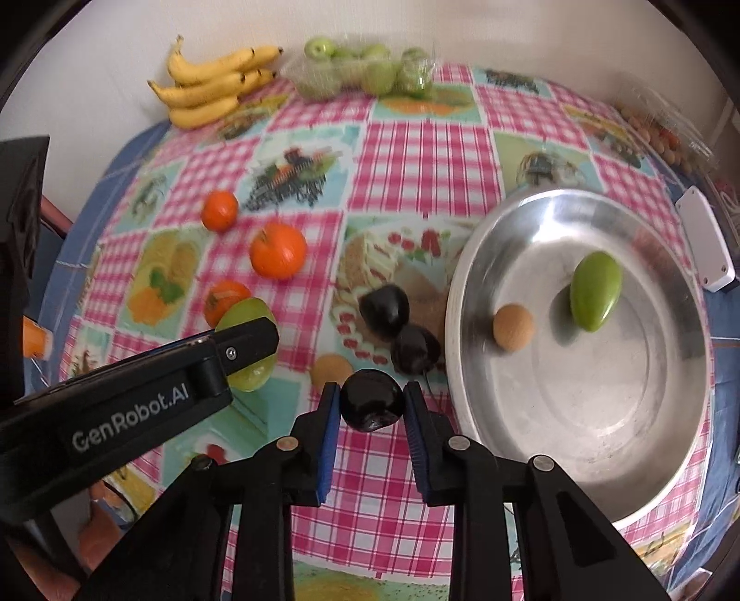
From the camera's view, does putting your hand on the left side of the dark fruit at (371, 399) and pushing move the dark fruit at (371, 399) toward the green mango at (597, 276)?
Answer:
yes
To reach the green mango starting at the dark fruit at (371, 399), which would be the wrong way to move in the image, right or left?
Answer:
left
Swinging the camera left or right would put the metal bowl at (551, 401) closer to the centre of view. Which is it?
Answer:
right
